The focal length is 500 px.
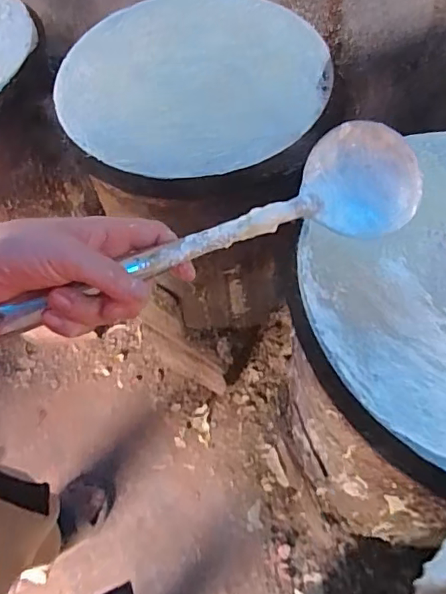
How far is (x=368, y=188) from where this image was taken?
1.347 ft

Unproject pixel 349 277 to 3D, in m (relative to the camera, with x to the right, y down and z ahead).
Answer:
(0.124, -0.026, 0.511)

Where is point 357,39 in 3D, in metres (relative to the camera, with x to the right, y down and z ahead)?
(0.272, -0.515, 0.910)

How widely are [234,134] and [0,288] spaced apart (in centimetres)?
35.5

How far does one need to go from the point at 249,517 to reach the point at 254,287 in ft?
1.883

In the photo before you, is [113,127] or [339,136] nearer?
[339,136]

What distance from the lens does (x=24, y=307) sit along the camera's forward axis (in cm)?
32.7

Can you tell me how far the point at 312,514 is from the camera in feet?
4.006

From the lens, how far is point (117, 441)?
1.324 metres

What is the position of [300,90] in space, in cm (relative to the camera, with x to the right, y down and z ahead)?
(10.0, -26.4, 59.6)

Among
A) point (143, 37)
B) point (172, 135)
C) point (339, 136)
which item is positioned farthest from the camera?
point (143, 37)

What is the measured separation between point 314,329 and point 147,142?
0.285 meters

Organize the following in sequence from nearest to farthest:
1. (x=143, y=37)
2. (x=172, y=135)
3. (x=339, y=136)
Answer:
(x=339, y=136)
(x=172, y=135)
(x=143, y=37)

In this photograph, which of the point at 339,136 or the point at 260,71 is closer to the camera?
the point at 339,136

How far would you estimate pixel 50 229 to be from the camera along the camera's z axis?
312 mm

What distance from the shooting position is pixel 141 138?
581 mm

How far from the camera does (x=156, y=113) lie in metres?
0.594

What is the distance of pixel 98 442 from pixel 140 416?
0.357ft

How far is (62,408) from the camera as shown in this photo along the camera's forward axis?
1360mm

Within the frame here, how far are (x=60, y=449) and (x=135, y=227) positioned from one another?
3.615 feet

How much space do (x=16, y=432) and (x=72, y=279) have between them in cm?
115.5

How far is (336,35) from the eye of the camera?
0.915 meters
